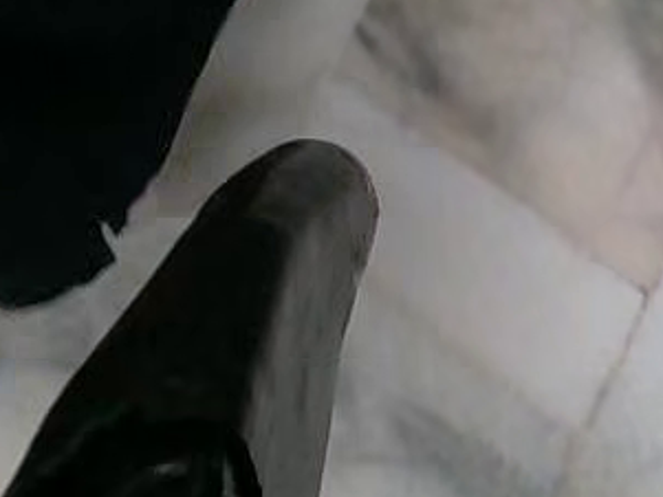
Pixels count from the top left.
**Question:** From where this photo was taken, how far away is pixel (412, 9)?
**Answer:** Measured from the camera, pixel (412, 9) is 72 centimeters away.

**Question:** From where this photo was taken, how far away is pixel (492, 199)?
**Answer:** Measured from the camera, pixel (492, 199) is 68 centimeters away.

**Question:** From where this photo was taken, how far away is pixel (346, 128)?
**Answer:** Measured from the camera, pixel (346, 128) is 72 centimeters away.

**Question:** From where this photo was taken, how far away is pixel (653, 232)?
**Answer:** Measured from the camera, pixel (653, 232) is 64 centimeters away.

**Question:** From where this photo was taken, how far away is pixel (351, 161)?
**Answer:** Measured from the camera, pixel (351, 161) is 10 centimeters away.

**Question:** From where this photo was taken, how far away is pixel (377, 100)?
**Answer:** Measured from the camera, pixel (377, 100) is 72 centimeters away.

